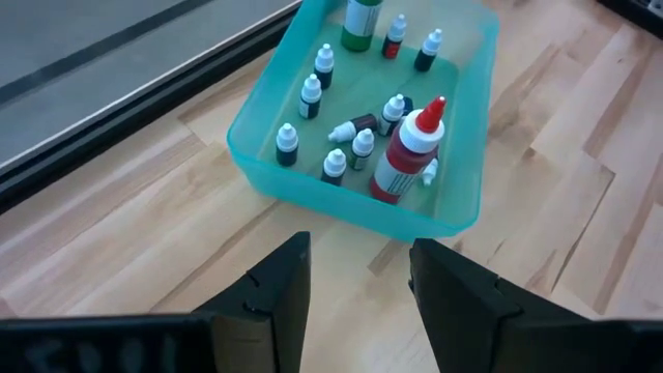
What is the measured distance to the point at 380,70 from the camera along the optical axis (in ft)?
1.223

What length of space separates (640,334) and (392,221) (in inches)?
8.44

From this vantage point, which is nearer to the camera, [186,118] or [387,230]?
[387,230]

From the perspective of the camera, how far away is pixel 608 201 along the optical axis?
33.8cm

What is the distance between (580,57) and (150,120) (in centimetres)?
51.8

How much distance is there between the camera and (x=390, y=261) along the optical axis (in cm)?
28.0

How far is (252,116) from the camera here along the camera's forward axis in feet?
0.875

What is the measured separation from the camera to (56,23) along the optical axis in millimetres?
1423

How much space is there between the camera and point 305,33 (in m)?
0.336

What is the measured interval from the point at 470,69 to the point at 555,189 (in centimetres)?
15.1

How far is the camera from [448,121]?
355 millimetres

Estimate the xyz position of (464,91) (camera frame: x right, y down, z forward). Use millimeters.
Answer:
(139, -104, 355)

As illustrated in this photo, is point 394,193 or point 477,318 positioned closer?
point 477,318

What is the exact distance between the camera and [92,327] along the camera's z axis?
0.034m

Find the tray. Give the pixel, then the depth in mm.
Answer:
(455, 207), 269 mm

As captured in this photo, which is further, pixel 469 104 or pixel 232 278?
pixel 469 104

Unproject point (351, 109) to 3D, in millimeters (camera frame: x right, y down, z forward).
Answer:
(18, -82, 344)

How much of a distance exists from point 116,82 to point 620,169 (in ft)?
5.187
